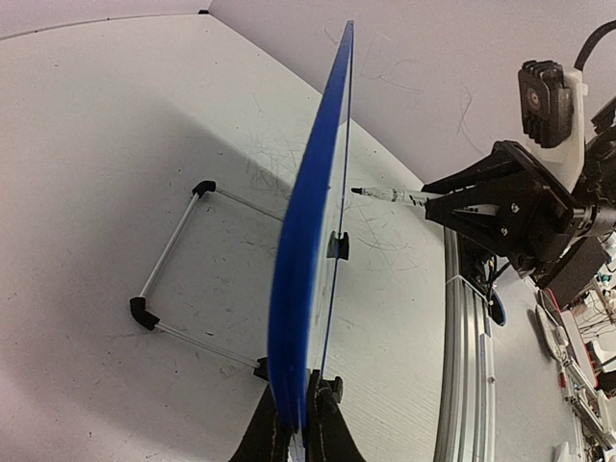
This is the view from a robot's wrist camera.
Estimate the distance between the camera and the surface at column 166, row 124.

0.339 metres

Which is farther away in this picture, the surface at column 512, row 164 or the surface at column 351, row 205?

The surface at column 351, row 205

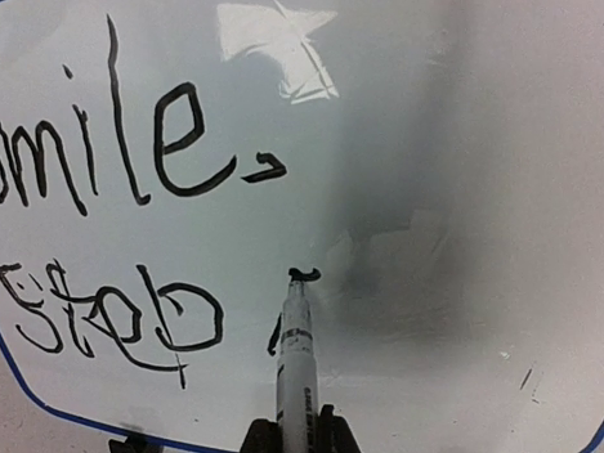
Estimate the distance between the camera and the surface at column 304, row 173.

0.123 metres

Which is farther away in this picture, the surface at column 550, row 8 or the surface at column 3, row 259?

The surface at column 3, row 259

